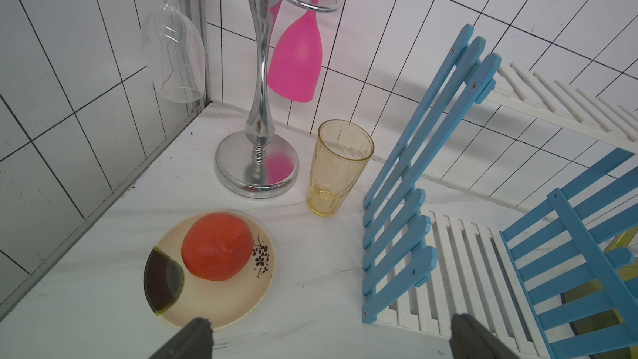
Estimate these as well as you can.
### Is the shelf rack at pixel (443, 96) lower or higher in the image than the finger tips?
higher

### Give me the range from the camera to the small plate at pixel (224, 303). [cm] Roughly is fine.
30 centimeters

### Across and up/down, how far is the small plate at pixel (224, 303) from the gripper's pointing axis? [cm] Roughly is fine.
12 centimeters left; 17 centimeters down

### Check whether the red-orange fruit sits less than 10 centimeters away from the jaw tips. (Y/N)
N

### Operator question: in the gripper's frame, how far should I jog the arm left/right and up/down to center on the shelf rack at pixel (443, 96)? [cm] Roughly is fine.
14 centimeters right; 4 centimeters up

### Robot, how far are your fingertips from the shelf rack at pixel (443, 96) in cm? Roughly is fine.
27 centimeters

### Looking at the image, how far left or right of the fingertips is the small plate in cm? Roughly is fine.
12 centimeters left

